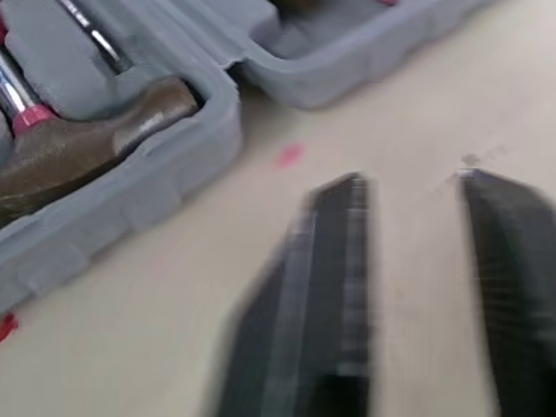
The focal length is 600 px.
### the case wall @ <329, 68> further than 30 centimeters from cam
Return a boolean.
false

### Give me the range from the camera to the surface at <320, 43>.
Depth: 17.7 centimeters.

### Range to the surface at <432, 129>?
Its depth is about 16.3 centimeters.

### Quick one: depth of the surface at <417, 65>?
About 17.7 centimeters.

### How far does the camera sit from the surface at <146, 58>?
Somewhere near 18.2 centimeters.

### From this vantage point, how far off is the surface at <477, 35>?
About 18.0 centimeters.

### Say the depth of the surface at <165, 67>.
Somewhere near 17.8 centimeters.

